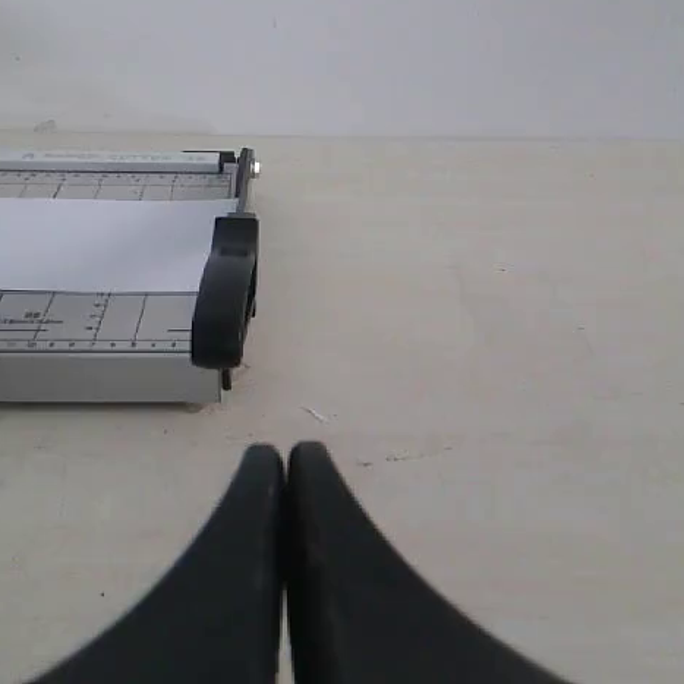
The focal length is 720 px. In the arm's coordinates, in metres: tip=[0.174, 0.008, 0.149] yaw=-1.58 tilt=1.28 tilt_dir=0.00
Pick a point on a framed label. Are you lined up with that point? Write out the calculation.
Framed label: pixel (35, 318)
Where the gripper would land, going straight down: below the image
Error right in the image ≈ -0.130 m
Error up in the image ≈ 0.223 m
Image right, in the arm's axes = (cos(yaw), sin(yaw)) = (cos(-1.58), sin(-1.58)) = (-0.009, -1.000)
Image up, in the arm's axes = (-sin(yaw), cos(yaw)) = (1.000, -0.009)
Move = error right × image right + error up × image up = -0.130 × (-0.009, -1.000) + 0.223 × (1.000, -0.009) = (0.224, 0.128) m
New position = tip + move = (0.174, 0.008) + (0.224, 0.128) = (0.398, 0.136) m
Distance to move = √(0.224² + 0.128²) = 0.258 m
Lined up (within 0.02 m)? 0.258 ≥ 0.02, so no
